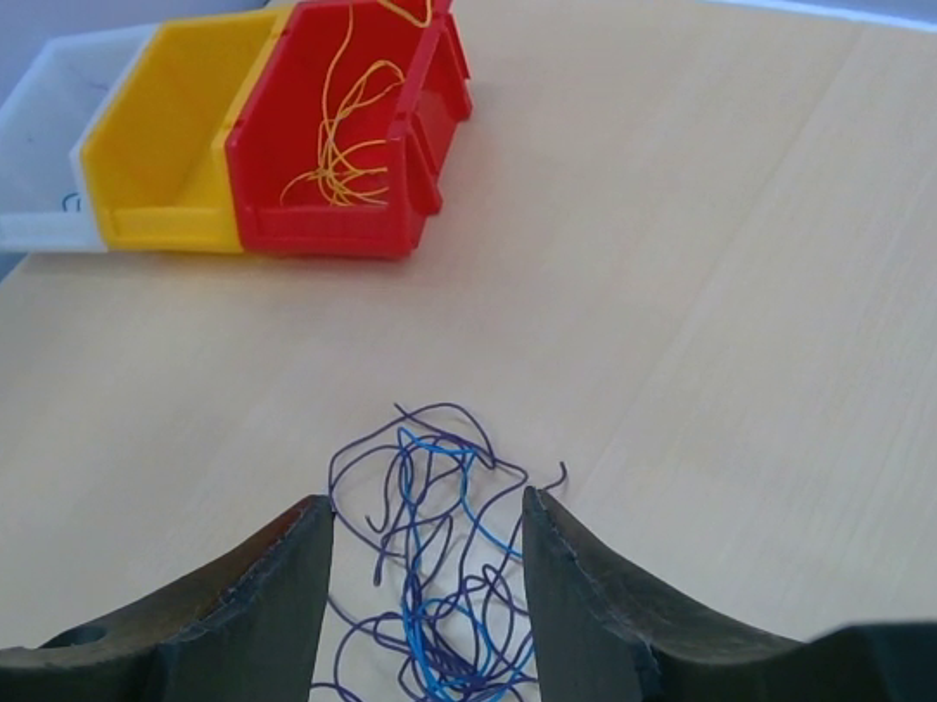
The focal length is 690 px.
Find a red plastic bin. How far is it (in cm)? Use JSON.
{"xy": [275, 137], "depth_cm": 45.4}
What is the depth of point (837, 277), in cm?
35.5
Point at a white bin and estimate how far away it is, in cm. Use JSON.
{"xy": [25, 177], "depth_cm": 53.9}
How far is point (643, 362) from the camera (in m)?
0.363
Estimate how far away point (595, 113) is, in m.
0.459
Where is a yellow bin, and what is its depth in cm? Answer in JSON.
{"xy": [152, 154], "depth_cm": 51.2}
